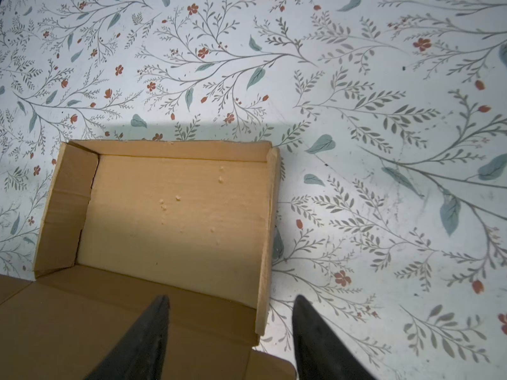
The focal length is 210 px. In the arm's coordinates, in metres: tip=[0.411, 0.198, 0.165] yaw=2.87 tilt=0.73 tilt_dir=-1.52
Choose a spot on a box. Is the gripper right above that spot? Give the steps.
Box: at (160, 214)
Spot straight below the gripper: (258, 270)
Error right in the picture ~ -0.135 m
Error up in the picture ~ 0.055 m
Picture right, in the arm's axes = (cos(yaw), sin(yaw)) = (cos(2.87), sin(2.87)) = (-0.963, 0.268)
Picture up, in the arm's axes = (-sin(yaw), cos(yaw)) = (-0.268, -0.963)
Move = error right * picture right + error up * picture up = -0.135 * (-0.963, 0.268) + 0.055 * (-0.268, -0.963) = (0.115, -0.089) m
Goal = tip + move = (0.411, 0.198) + (0.115, -0.089) = (0.526, 0.109) m
Distance to move = sqrt(0.115**2 + (-0.089)**2) = 0.145 m
Lined up (within 0.02 m)? 0.145 >= 0.02, so no
